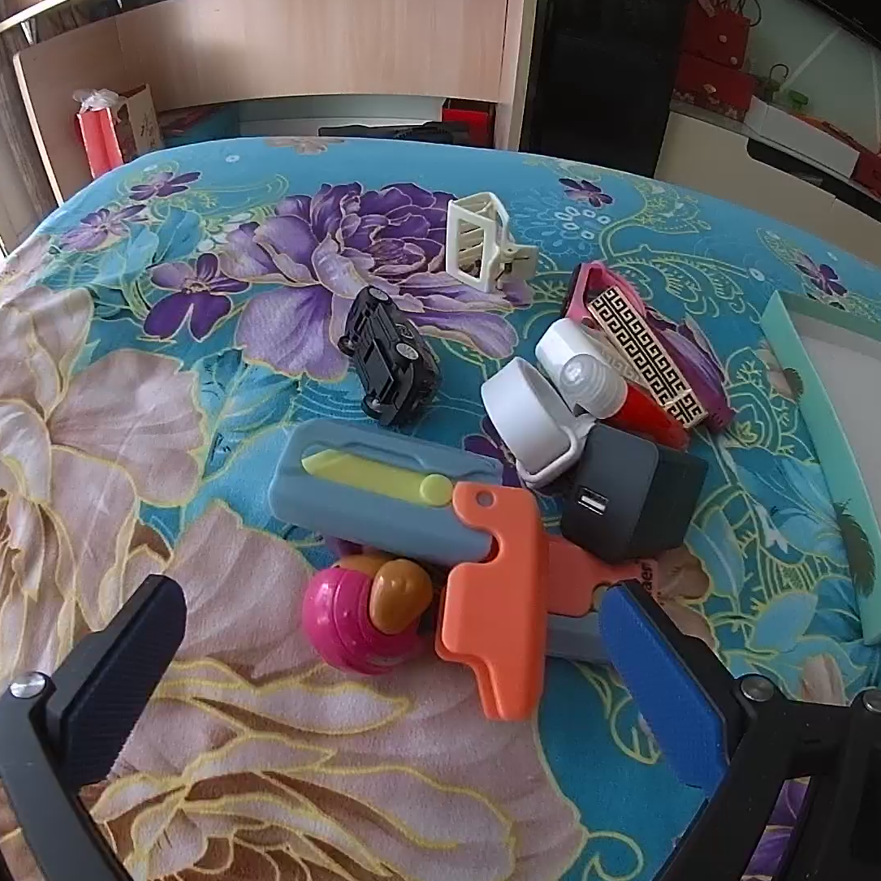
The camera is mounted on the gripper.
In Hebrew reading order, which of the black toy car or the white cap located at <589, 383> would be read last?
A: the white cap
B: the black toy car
B
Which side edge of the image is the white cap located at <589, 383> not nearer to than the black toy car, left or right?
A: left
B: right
A
